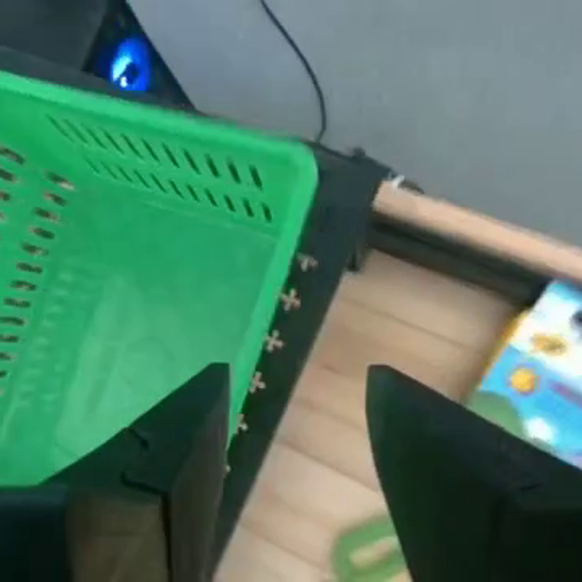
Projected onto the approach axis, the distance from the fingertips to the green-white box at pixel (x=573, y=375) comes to 5.5 inches.
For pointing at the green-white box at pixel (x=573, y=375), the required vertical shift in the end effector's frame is down.
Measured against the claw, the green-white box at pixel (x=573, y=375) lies right.
